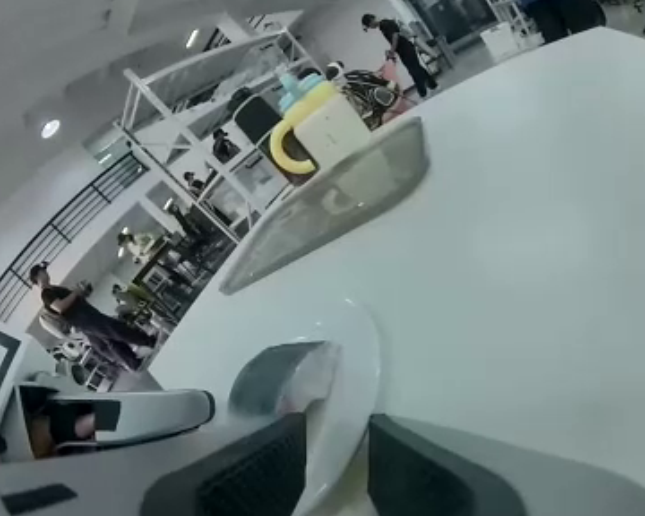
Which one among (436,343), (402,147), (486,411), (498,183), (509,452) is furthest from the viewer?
(402,147)

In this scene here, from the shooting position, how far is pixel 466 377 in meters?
0.092

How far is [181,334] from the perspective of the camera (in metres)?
0.467

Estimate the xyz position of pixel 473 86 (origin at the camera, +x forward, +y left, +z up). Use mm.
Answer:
(349, -228, 270)

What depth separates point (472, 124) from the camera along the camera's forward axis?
0.255m

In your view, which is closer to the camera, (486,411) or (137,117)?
(486,411)

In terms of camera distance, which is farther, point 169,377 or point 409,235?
point 169,377

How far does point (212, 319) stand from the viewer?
0.384 m

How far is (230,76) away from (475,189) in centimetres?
312.7

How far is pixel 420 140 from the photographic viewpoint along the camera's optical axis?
307 mm

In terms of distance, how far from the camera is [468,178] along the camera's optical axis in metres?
0.190

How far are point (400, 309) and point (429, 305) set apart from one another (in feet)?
0.058

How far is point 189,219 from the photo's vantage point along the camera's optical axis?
3778 millimetres

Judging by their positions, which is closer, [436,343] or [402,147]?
[436,343]

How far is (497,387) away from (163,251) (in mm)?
3488

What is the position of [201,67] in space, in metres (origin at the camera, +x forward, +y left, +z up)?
(1.926, 1.004, 1.580)

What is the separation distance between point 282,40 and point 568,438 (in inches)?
137.36

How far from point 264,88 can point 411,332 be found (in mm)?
2668

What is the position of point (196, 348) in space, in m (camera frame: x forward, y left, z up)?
(0.352, 0.180, -0.125)

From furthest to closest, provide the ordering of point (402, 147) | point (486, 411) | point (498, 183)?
point (402, 147)
point (498, 183)
point (486, 411)

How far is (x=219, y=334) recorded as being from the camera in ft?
1.063

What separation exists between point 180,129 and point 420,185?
1978 mm

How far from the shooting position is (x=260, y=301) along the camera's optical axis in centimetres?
29.6
